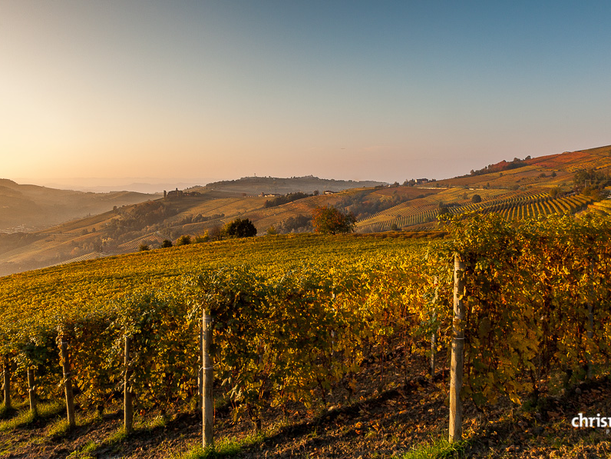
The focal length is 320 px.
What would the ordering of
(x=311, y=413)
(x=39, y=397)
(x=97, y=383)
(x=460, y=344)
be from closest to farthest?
(x=460, y=344), (x=311, y=413), (x=97, y=383), (x=39, y=397)

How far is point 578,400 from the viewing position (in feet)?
20.4

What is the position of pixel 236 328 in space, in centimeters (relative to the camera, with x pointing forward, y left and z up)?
(586, 127, -184)

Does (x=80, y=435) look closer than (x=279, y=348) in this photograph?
No

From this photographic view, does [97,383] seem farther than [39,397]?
No

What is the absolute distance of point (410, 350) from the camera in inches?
341

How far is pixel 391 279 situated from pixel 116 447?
24.4 ft

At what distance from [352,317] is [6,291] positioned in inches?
1402

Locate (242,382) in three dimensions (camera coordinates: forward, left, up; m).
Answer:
(5.95, 1.17, -2.88)

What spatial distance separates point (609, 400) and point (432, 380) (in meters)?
3.17

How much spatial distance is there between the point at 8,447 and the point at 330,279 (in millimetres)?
9105

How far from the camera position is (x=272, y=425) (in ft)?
21.9

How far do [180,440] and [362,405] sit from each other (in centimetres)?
395

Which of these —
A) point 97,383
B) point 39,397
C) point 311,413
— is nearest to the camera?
point 311,413

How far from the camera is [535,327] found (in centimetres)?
611

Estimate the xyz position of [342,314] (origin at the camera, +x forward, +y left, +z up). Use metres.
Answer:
(6.83, -0.81, -1.85)

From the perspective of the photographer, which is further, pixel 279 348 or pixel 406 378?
pixel 406 378

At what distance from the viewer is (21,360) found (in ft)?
28.2

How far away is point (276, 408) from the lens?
7.38m

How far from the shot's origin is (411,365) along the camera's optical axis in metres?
8.24

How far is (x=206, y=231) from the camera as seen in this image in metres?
76.7

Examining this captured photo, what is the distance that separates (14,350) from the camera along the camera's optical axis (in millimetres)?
8596

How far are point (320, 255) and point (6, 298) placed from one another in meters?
26.2
